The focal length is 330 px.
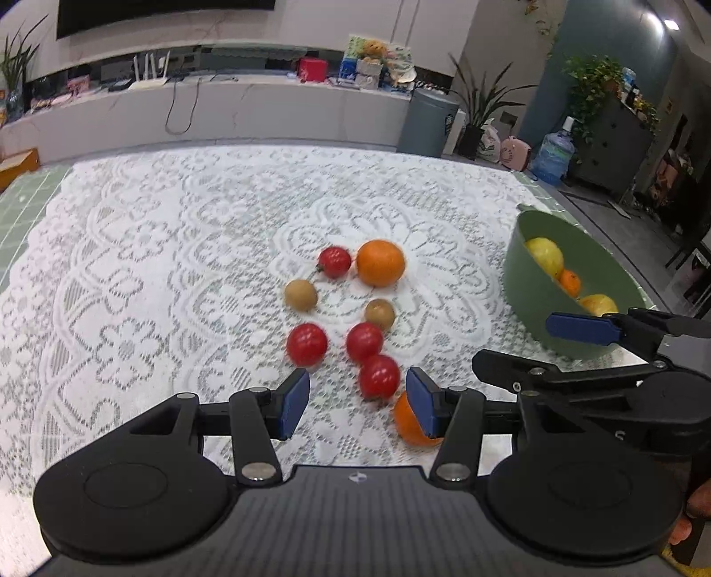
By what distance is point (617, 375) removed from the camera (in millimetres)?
103

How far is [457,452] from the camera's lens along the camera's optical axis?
68 millimetres

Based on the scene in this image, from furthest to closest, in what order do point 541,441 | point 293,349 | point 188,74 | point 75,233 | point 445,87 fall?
point 445,87 > point 188,74 > point 75,233 > point 293,349 > point 541,441

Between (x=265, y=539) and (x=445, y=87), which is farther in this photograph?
(x=445, y=87)

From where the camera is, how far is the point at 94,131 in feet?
3.673

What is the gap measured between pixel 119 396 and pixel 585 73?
313.3 centimetres

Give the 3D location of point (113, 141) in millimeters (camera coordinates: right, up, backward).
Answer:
(-1240, 788, -1206)

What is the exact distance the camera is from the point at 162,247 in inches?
11.70

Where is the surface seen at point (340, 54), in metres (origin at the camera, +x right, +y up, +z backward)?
(-0.096, 1.397, -1.546)

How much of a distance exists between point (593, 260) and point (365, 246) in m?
0.320

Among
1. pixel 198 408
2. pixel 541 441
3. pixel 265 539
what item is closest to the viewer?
pixel 265 539

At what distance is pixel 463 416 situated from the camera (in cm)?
8.6

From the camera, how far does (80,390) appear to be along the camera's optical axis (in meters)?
0.177

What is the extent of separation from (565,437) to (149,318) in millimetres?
286

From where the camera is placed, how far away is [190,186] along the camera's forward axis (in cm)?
38.6

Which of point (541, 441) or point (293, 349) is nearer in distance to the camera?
point (541, 441)

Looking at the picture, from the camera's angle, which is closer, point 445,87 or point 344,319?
point 344,319

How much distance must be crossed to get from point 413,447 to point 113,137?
1844 mm

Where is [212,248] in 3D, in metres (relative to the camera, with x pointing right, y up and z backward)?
(-0.147, 0.049, -0.311)

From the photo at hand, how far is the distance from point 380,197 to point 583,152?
9.034 ft

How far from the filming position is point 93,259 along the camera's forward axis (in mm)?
264

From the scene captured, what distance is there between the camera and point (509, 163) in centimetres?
210.2

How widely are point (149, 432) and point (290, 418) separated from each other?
0.165ft
